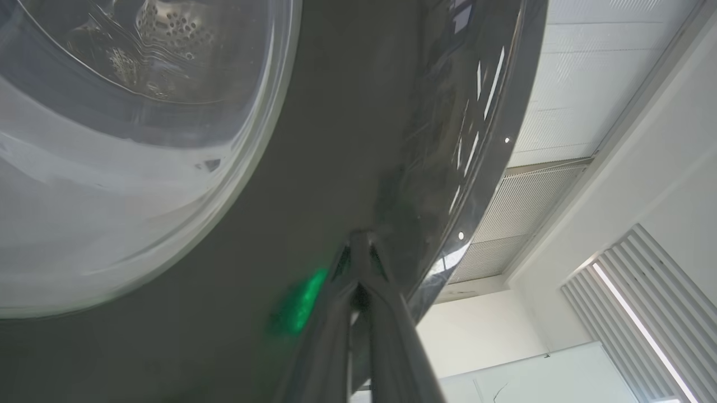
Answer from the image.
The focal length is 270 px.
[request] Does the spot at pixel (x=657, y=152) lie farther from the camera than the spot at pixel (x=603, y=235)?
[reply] No
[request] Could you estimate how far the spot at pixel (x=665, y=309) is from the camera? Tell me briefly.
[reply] The spot at pixel (x=665, y=309) sits about 1.65 meters away.
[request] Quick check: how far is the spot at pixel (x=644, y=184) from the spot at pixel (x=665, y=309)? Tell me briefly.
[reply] Just about 0.82 meters.
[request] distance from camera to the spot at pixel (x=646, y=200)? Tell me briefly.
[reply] About 1.76 meters from the camera.
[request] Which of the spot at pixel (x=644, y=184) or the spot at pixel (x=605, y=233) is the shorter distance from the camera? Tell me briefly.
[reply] The spot at pixel (x=644, y=184) is closer.
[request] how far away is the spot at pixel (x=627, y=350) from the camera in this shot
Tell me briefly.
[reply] Roughly 1.87 meters.
